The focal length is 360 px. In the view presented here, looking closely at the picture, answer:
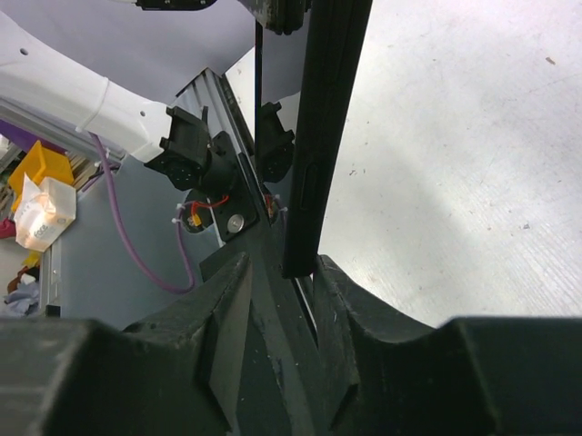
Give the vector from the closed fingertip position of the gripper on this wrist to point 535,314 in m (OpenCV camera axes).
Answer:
(0.216, 0.066, 0.157)

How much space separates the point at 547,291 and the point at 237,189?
401 millimetres

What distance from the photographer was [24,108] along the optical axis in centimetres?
64.1

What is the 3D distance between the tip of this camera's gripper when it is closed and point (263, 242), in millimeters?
350

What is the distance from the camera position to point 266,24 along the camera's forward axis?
3.56 inches

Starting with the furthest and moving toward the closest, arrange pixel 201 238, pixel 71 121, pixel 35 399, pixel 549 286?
1. pixel 201 238
2. pixel 71 121
3. pixel 549 286
4. pixel 35 399

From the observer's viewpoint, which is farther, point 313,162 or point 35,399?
point 313,162

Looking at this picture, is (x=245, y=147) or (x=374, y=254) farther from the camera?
(x=245, y=147)

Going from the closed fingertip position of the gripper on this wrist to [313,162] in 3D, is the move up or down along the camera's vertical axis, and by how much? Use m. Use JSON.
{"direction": "up", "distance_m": 0.034}

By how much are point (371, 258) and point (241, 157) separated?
28.1cm

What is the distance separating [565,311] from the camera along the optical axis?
296 mm

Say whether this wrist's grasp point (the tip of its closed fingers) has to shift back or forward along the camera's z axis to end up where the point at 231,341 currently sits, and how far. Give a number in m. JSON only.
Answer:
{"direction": "back", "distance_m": 0.056}

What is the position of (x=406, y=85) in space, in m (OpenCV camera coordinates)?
(0.150, -0.168, 0.457)

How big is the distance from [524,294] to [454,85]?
0.249 m

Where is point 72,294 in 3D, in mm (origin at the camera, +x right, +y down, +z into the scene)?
(-440, 158, 719)

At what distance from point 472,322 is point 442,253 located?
14.17 inches

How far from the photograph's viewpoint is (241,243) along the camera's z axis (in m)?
0.517

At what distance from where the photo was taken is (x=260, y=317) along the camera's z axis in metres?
0.458

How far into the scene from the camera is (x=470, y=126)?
15.50 inches

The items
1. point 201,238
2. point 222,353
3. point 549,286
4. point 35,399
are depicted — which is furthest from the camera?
point 201,238

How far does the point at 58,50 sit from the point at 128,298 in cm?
44.0

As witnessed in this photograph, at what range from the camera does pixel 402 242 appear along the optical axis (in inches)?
15.45

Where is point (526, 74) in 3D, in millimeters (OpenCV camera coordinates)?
(254, -152, 379)

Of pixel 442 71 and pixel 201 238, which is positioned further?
pixel 201 238

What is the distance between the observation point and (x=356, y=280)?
40.7 centimetres

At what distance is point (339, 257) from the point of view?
0.428 metres

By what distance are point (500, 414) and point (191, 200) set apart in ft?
1.980
